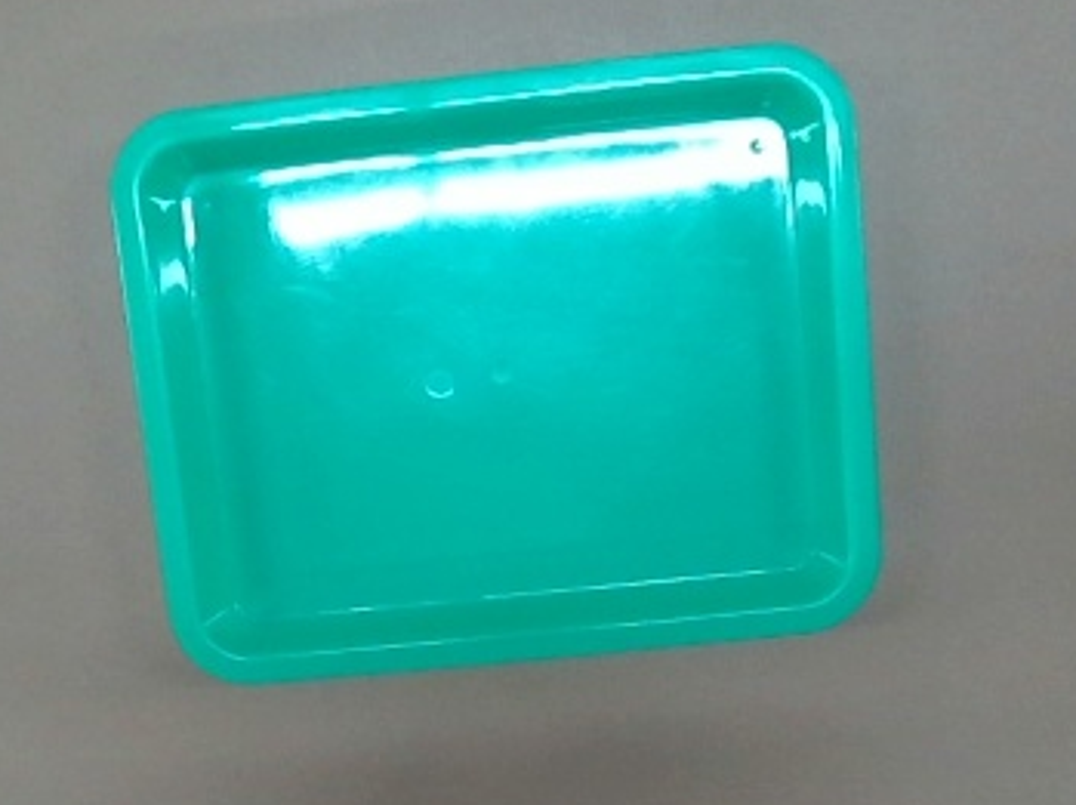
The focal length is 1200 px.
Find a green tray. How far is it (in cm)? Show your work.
Position in the image: (501, 350)
Edge pixels: (142, 408), (865, 329)
Apparent size = √((865 − 142)² + (408 − 329)²) = 727 px
Actual size ≈ 33.0 cm
Depth = focal length × actual size / apparent size = 1200 × 33.0 / 727 = 54.5 cm
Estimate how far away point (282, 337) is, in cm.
57.0
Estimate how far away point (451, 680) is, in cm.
59.1
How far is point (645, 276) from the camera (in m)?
0.562
